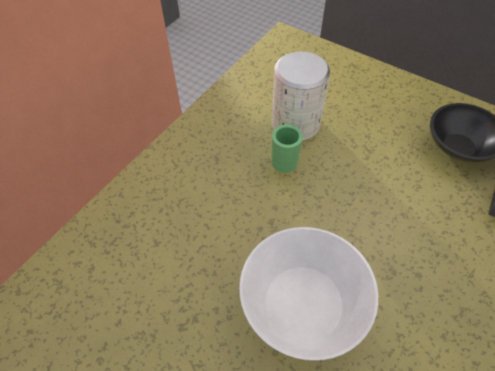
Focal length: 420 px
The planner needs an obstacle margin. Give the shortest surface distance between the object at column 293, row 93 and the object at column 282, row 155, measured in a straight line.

Approx. 0.019 metres

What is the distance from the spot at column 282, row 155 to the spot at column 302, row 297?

Approx. 0.187 metres

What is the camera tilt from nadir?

Approx. 35 degrees

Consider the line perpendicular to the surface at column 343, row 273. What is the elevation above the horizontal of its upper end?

Approx. 29 degrees

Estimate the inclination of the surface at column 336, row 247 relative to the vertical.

Approx. 29 degrees

